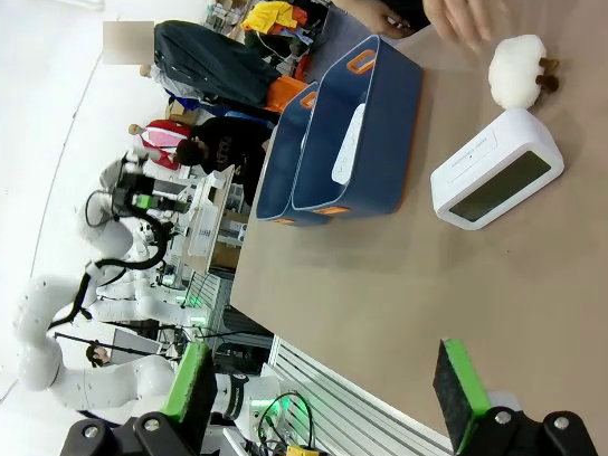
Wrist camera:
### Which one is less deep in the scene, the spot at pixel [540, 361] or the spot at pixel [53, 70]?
spot at pixel [540, 361]

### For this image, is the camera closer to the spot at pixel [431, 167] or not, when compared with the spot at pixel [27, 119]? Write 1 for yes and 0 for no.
1

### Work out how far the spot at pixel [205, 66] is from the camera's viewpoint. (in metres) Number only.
1.94

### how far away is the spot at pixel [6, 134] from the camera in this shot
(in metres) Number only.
3.79

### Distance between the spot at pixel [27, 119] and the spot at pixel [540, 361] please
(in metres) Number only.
5.21

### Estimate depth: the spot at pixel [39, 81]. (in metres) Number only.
3.90

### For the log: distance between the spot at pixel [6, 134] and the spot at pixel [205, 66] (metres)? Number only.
3.55

